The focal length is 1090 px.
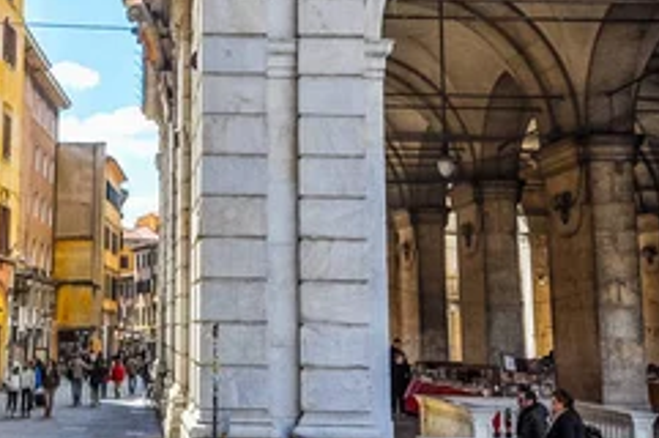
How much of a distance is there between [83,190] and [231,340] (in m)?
43.6

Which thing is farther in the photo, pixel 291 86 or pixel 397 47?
pixel 397 47

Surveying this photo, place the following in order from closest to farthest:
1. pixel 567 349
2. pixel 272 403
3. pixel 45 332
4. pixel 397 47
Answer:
pixel 272 403 < pixel 567 349 < pixel 397 47 < pixel 45 332

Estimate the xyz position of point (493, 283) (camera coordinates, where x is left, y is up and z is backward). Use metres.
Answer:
(-3.71, -1.45, -26.80)

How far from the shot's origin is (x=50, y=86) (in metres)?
49.4

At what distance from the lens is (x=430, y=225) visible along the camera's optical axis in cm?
2999

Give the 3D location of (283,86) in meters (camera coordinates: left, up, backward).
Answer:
(0.56, 1.61, -13.29)

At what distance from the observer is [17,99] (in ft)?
137

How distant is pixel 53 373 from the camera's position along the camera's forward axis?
25.8 m

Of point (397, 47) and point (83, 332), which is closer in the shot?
point (397, 47)

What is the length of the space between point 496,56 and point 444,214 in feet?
21.4

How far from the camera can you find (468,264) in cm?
2776

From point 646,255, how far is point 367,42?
21246mm

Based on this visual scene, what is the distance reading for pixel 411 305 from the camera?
30.5 m

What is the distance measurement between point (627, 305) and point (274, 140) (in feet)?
31.3

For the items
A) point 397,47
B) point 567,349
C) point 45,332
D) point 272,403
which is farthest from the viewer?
point 45,332

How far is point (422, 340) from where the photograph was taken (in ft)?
95.3

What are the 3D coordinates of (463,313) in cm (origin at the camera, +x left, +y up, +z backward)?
(-306, -218, -2715)

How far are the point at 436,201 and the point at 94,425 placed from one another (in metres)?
11.2

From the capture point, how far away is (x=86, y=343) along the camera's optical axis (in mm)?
56189

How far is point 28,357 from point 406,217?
69.1ft

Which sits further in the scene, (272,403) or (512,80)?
(512,80)

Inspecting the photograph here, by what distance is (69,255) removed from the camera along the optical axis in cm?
5464
